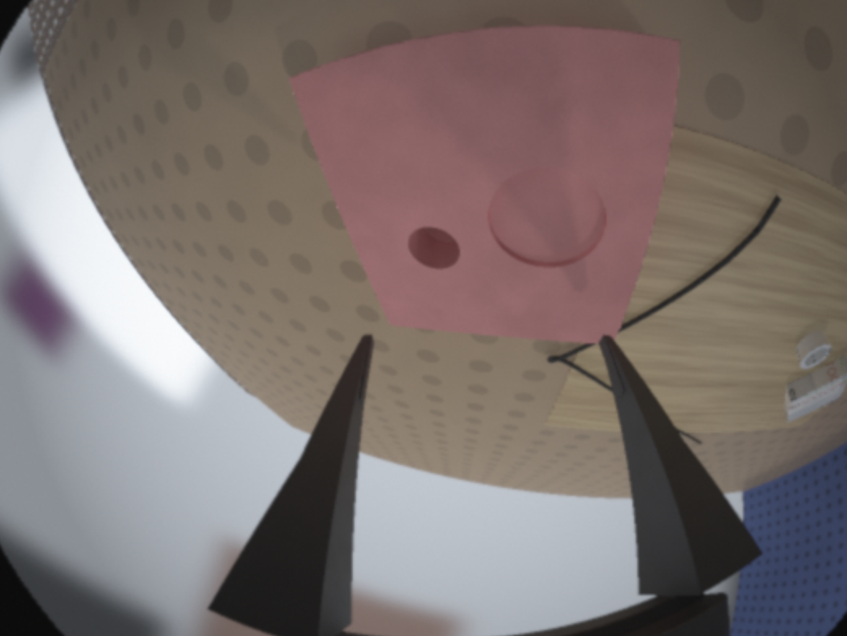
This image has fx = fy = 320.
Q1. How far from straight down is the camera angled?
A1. Approx. 55°

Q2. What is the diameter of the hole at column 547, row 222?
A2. Approx. 5cm

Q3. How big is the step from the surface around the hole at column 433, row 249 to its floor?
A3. Approx. 2cm

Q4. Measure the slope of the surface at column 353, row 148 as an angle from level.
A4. Approx. 0°

